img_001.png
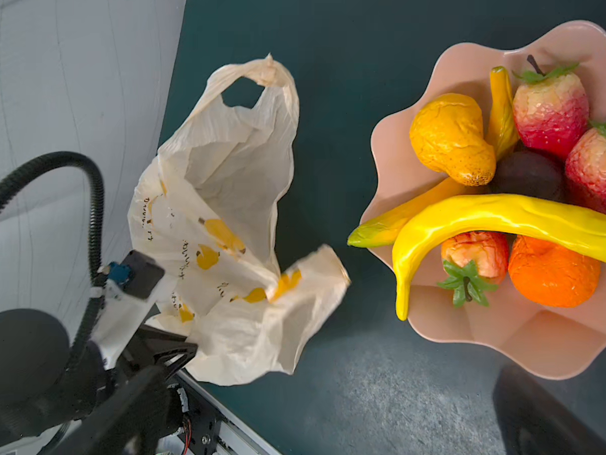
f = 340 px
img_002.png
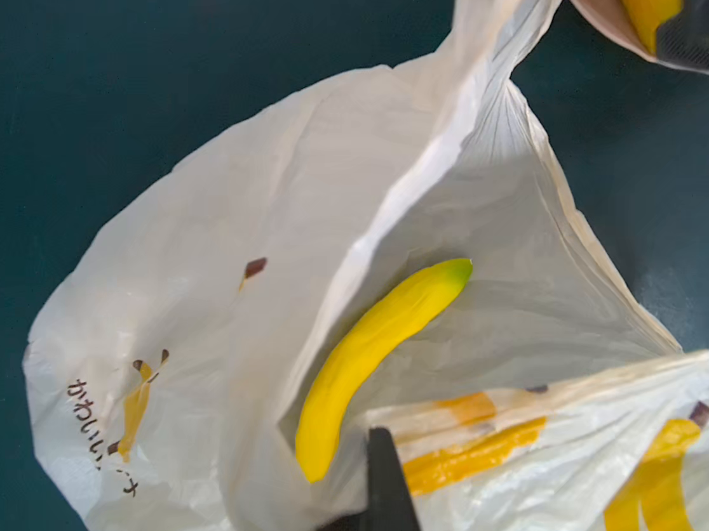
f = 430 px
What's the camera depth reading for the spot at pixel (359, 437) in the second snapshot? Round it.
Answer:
The spot at pixel (359, 437) in the second snapshot sits 9 centimeters from the camera.
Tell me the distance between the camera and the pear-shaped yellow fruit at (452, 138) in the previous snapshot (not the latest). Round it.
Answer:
The pear-shaped yellow fruit at (452, 138) in the previous snapshot (not the latest) appears at a camera distance of 27 centimeters.
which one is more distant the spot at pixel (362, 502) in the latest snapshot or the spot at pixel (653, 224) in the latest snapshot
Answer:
Of the pair the spot at pixel (362, 502) in the latest snapshot and the spot at pixel (653, 224) in the latest snapshot, the one farther out is the spot at pixel (653, 224) in the latest snapshot.
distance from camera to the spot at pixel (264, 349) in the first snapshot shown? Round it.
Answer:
As far as I can tell, the spot at pixel (264, 349) in the first snapshot shown is 36 centimeters from the camera.
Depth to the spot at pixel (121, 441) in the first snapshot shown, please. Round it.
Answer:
The spot at pixel (121, 441) in the first snapshot shown has a depth from the camera of 9 centimeters.
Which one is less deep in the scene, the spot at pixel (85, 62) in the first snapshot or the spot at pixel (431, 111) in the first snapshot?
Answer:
Looking at the spot at pixel (85, 62) in the first snapshot and the spot at pixel (431, 111) in the first snapshot, what sits nearer the lens is the spot at pixel (431, 111) in the first snapshot.
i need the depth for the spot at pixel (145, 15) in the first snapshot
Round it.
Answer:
From where the picture was taken, the spot at pixel (145, 15) in the first snapshot is about 71 centimeters away.
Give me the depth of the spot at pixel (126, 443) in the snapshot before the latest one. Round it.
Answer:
The spot at pixel (126, 443) in the snapshot before the latest one lies at roughly 9 centimeters from the camera.
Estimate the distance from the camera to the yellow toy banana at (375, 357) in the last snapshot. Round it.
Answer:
The yellow toy banana at (375, 357) in the last snapshot appears at a camera distance of 27 centimeters.
